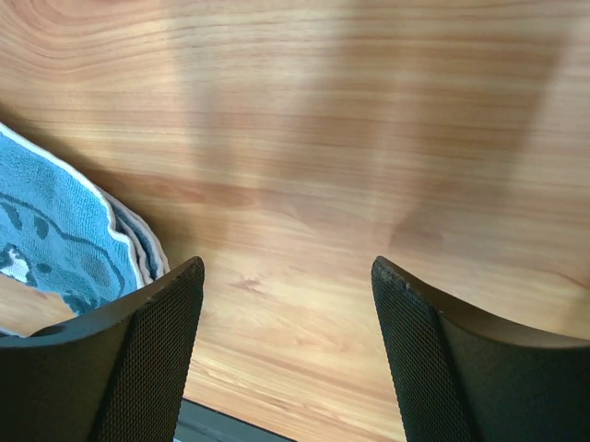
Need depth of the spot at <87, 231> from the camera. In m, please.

approx. 0.215 m

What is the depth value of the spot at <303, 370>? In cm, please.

approx. 24.7 cm

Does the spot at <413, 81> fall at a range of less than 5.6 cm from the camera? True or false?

false

